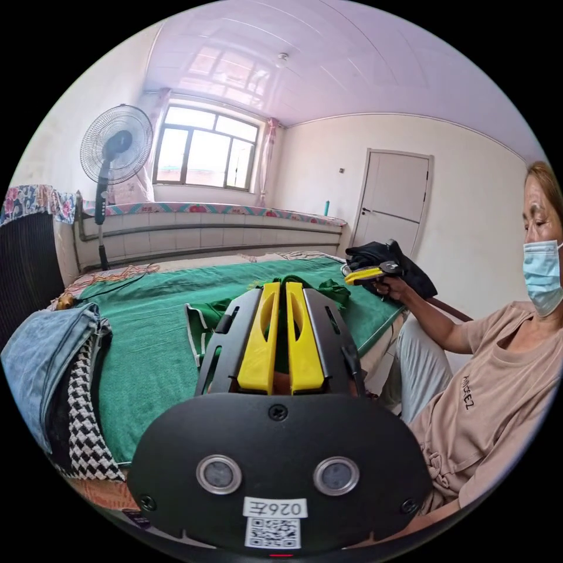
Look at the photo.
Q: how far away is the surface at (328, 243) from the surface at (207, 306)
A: ~8.5 ft
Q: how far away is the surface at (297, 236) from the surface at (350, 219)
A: ~4.2 ft
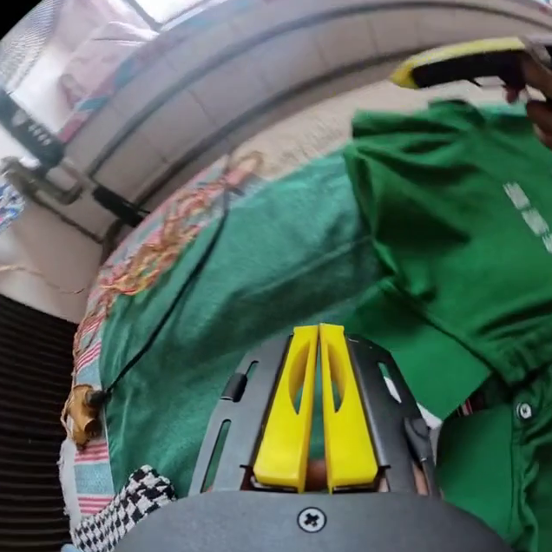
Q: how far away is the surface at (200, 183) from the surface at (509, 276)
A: ~1.7 ft
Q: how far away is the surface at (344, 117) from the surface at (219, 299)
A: ~1.2 ft
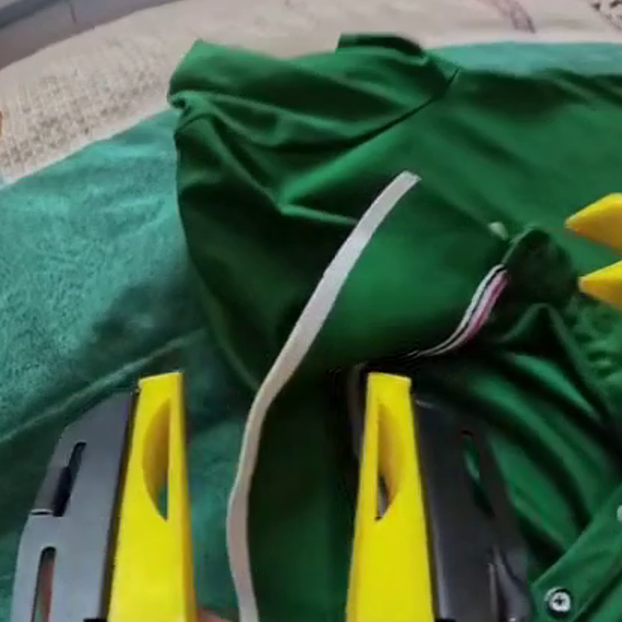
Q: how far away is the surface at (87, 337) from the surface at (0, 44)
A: ~2.8 ft
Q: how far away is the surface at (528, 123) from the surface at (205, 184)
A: ~0.8 ft
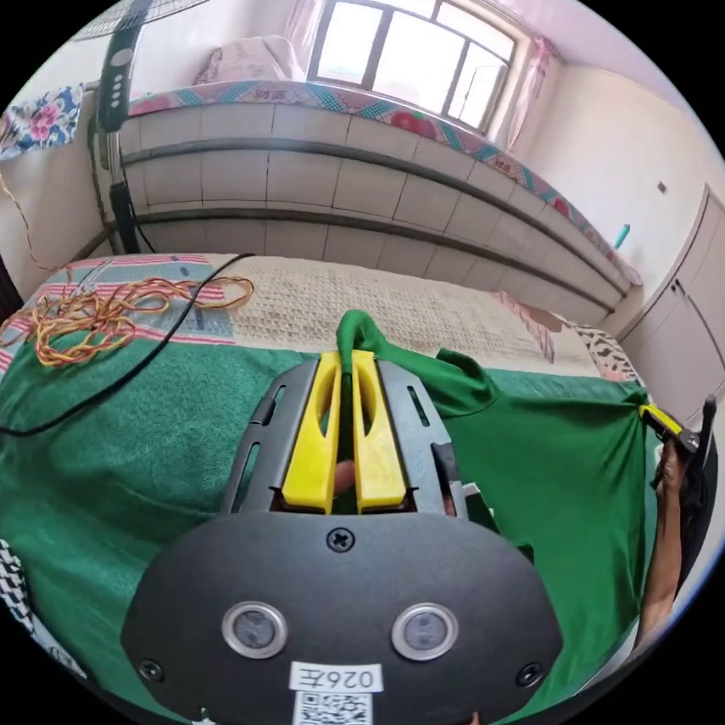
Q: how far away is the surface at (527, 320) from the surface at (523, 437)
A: ~1.2 ft
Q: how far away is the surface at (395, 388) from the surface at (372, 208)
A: ~2.8 ft
